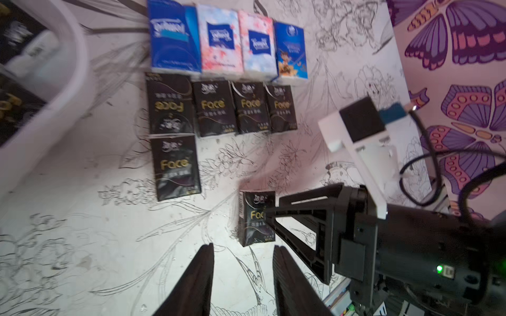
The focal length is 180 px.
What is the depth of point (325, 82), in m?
0.312
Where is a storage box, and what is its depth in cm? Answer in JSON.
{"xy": [54, 109], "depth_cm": 12.2}
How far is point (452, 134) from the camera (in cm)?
42.3
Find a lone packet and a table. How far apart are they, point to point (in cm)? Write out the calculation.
Lone packet: at (175, 167), depth ≈ 18.9 cm
Table: at (82, 246), depth ≈ 17.4 cm
Gap in the image plane ≈ 11.2 cm
Depth gap = 18.9 - 17.4 = 1.5 cm
Distance = √(gap in the image plane² + depth gap²) = √(11.2² + 1.5²) = 11.3 cm
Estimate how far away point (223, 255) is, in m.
0.228
